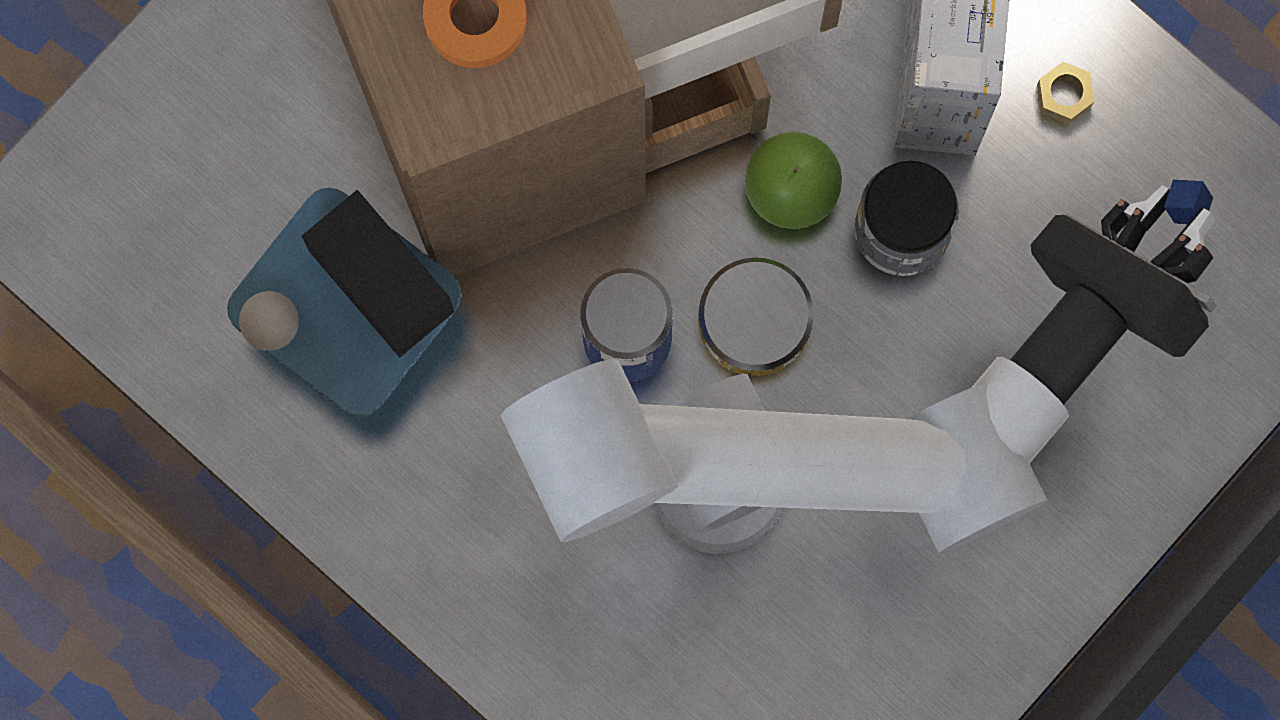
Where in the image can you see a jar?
[906,218]

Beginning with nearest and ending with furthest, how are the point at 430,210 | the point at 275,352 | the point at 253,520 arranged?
the point at 430,210
the point at 275,352
the point at 253,520

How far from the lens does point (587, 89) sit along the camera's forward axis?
2460mm

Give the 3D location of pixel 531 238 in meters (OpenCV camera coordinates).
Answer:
(-0.080, -0.090, 2.817)

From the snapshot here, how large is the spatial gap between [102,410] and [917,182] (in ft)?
3.366

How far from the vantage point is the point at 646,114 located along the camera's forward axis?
2630 millimetres

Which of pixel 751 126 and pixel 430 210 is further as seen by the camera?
pixel 751 126

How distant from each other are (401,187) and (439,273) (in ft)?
0.293

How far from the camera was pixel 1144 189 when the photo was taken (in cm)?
285.1

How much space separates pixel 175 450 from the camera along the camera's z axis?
3482mm

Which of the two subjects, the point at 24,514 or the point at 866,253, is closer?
the point at 866,253

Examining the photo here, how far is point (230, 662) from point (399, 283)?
2.803 feet

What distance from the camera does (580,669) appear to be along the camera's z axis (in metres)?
2.798

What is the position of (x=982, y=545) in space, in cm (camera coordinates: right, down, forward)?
(25.4, 13.7, 281.1)

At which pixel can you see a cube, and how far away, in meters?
(1187,200), 2.470 meters

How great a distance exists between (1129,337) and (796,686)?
1.184ft

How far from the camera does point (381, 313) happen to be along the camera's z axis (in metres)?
2.688

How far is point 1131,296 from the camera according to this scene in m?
2.433

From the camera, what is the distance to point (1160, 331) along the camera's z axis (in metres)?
2.424
